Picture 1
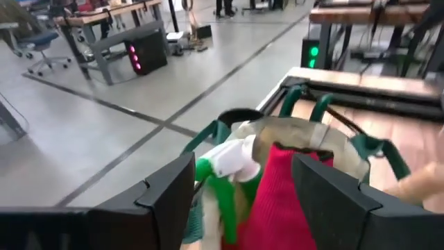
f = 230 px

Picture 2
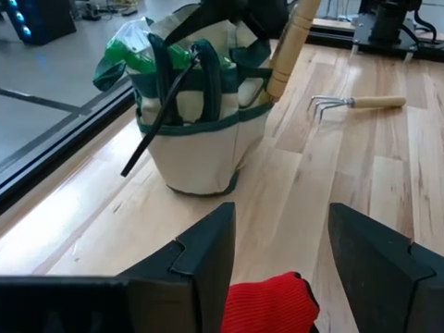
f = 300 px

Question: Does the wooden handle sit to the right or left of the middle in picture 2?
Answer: Right

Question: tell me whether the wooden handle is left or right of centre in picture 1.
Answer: Right

